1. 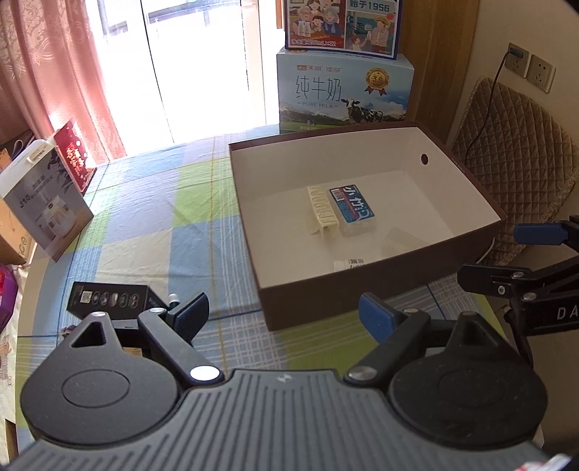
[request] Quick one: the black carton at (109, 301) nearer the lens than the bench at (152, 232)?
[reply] yes
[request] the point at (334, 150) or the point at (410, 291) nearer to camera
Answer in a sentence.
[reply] The point at (410, 291) is closer.
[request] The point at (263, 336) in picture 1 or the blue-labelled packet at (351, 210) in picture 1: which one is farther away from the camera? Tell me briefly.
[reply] Farther: the blue-labelled packet at (351, 210) in picture 1
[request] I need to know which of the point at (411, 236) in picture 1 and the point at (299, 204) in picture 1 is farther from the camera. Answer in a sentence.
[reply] The point at (299, 204) in picture 1 is more distant.
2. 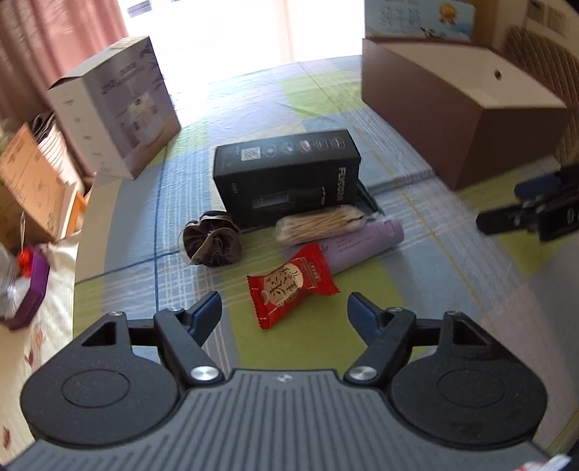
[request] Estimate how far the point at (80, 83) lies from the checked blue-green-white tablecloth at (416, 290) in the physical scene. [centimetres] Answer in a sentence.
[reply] The distance is about 43.2cm.
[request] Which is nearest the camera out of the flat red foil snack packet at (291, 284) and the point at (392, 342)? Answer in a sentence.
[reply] The point at (392, 342) sits closer.
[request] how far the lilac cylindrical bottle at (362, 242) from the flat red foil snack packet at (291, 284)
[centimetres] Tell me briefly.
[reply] Roughly 7.4cm.
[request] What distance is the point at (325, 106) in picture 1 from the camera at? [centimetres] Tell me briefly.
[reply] About 51.6cm.
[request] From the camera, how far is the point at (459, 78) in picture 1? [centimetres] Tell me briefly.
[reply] 64.6cm, roughly.
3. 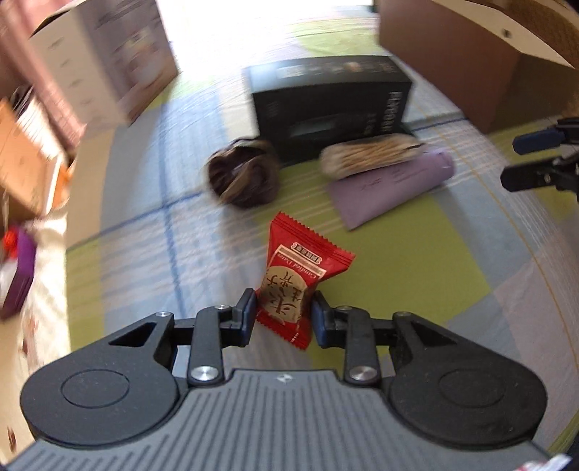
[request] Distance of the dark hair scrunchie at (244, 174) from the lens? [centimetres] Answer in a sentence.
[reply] I'd say 17.1cm.
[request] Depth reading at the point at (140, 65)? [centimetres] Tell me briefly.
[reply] Close to 25.8cm.
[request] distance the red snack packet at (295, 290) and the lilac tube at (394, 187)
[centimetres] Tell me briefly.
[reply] Around 11.5cm.
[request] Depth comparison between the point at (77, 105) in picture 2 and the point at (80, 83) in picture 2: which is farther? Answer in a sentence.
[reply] The point at (77, 105) in picture 2 sits farther back.
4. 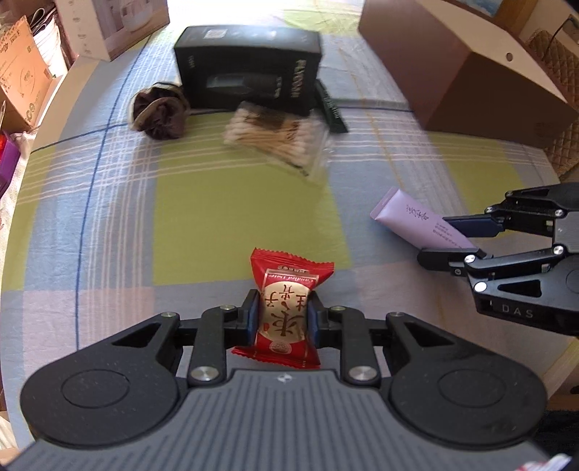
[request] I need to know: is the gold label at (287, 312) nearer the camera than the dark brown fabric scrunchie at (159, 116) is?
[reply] yes
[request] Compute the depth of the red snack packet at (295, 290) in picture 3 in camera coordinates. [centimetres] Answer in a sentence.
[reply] It's 13.7cm away.
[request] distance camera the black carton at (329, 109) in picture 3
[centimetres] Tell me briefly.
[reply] Depth: 18.4cm.
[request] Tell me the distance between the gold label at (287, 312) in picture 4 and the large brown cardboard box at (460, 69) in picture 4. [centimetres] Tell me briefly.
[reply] Roughly 25.8cm.
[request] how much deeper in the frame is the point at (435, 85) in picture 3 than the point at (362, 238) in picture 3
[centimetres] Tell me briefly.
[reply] 8.9cm.
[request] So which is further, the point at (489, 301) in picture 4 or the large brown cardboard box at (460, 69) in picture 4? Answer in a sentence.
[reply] I think the large brown cardboard box at (460, 69) in picture 4.
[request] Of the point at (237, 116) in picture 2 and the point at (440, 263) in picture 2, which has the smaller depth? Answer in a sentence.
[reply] The point at (440, 263) in picture 2 is closest.
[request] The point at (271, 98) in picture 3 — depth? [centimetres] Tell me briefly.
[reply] Around 17.0cm.
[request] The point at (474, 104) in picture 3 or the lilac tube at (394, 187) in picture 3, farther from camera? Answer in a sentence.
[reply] The point at (474, 104) in picture 3, it's more distant.
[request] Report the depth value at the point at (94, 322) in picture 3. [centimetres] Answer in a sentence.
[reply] It's roughly 17.3cm from the lens.
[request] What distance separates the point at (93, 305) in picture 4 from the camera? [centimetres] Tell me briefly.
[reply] Looks like 16.5cm.
